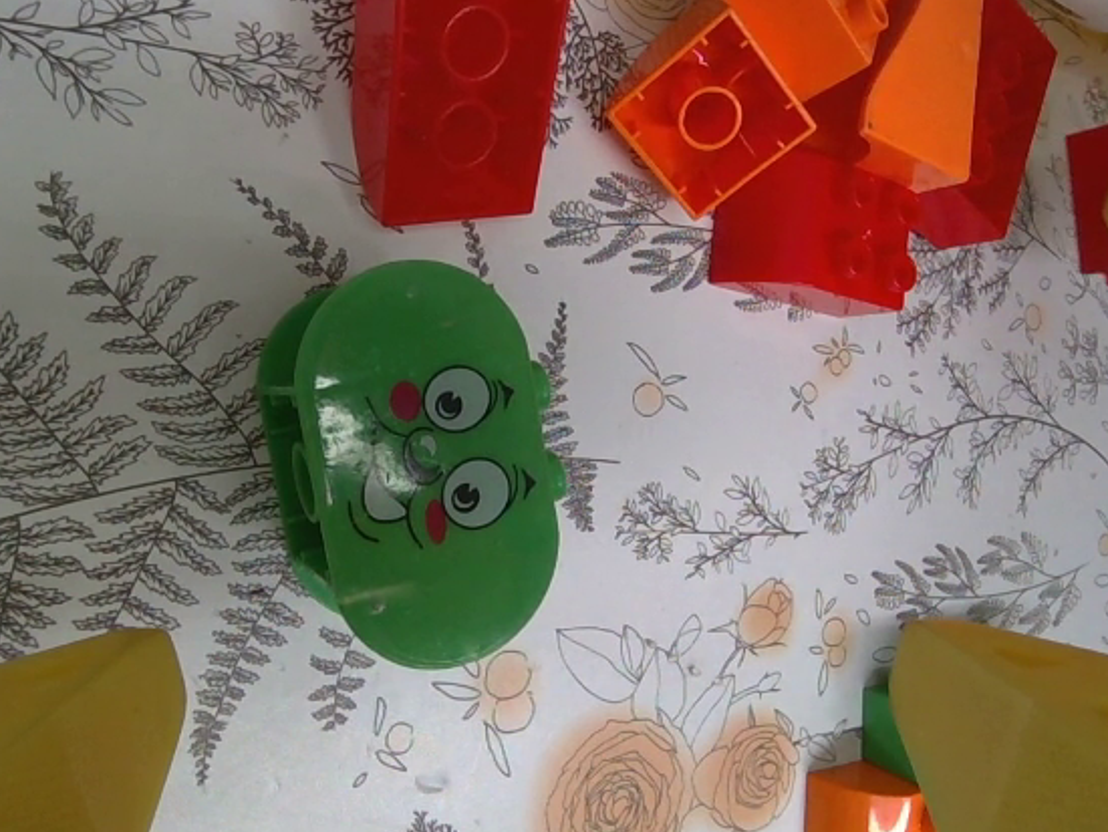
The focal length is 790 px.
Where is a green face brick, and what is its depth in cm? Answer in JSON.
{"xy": [403, 395], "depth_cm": 11.8}
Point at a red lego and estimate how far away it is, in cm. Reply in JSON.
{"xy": [462, 3], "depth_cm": 12.8}
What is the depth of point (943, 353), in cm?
23.2
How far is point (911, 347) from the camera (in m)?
0.225
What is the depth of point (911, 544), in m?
0.223
